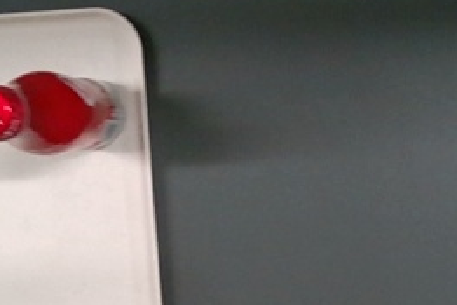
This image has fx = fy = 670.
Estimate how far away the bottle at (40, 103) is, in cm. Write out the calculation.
Actual span ~ 4.7 cm
Edge pixels: (40, 72), (40, 152)
Span in pixels = 152 - 72 = 80 px
Distance = focal length * actual span / span in pixels = 670 * 4.7 / 80 = 39.4 cm
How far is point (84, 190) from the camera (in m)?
0.521
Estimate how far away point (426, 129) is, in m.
0.519
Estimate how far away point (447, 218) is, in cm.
52.4
